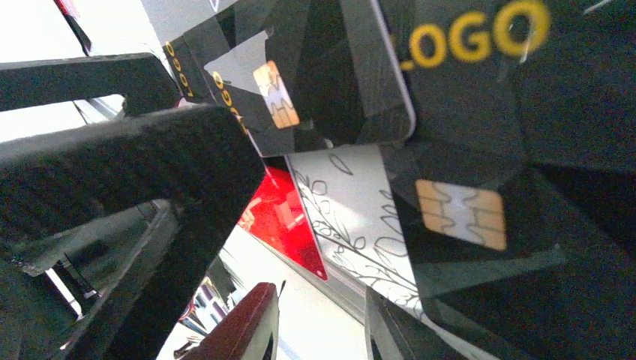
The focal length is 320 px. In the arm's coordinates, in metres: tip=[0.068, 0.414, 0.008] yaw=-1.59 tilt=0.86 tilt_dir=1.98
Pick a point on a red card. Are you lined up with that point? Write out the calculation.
Red card: pixel (274, 220)
Where the gripper would land, going straight down: (339, 285)
Error right in the picture ≈ -0.020 m
Error up in the picture ≈ 0.020 m
Picture right, in the arm's axes = (cos(yaw), sin(yaw)) = (cos(-1.59), sin(-1.59)) = (-0.019, -1.000)
Picture up, in the arm's axes = (-sin(yaw), cos(yaw)) = (1.000, -0.019)
Move = error right × picture right + error up × picture up = -0.020 × (-0.019, -1.000) + 0.020 × (1.000, -0.019) = (0.020, 0.020) m
Target = tip + move = (0.068, 0.414) + (0.020, 0.020) = (0.088, 0.434) m
Distance to move = √(0.020² + 0.020²) = 0.028 m
Lined up (within 0.02 m)? 0.028 ≥ 0.02, so no
